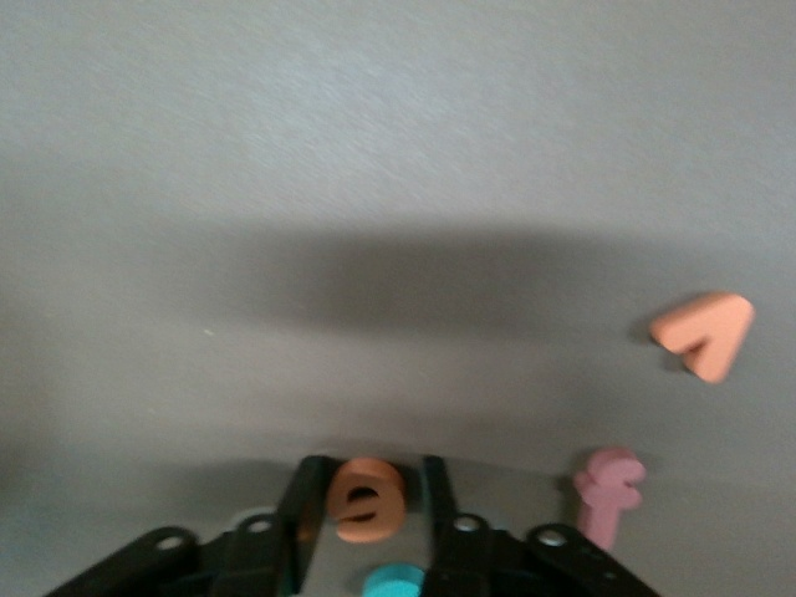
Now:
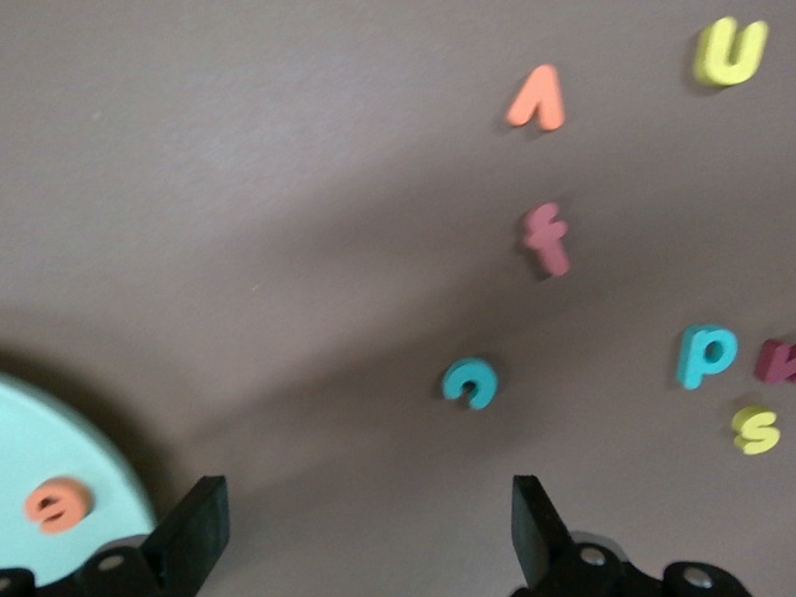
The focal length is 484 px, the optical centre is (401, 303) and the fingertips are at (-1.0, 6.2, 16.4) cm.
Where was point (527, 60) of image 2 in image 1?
[726, 274]
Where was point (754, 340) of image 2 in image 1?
out of view
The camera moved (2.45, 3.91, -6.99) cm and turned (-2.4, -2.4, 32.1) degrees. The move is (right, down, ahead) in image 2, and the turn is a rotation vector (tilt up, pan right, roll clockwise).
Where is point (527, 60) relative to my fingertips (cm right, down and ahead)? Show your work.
In image 1: (726, 274)
Lens distortion: small
Corrected for the turn = (726, 274) rotated by (2.4, 2.4, -32.1) degrees = (685, 73)
Parallax in x = 685 - 527 = 158 px
Pixels from centre = 685 - 401 = 284 px
Depth = (focal length * move right - pixels from centre * move ahead) / parallax = (484 * 2.45 - 284 * (-6.99)) / 158 = (1185.8 - (-1985.16)) / 158 = 3170.96 / 158 = 20.1 cm
Right of the camera = (x - centre x) * depth / focal length = (527 - 401) * 20.1 / 484 = 5.2 cm
Down from the camera = (y - centre y) * depth / focal length = (60 - 303) * 20.1 / 484 = -10.1 cm
From the fingertips = (right, down, depth) - fingertips = (5.2, -10.1, 20.1) - (-1.0, 6.2, 16.4) = (6.2, -16.3, 3.7) cm
Between the fingers? no
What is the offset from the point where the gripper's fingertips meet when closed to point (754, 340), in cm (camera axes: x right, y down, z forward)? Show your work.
In image 1: out of view, so can't triangulate
Depth: about 24.4 cm
Right of the camera: about 18.0 cm
Down from the camera: about 1.8 cm
From the fingertips = (right, down, depth) - fingertips = (18.0, 1.8, 24.4) - (-1.0, 6.2, 16.4) = (19.0, -4.4, 8.0) cm
Between the fingers? no
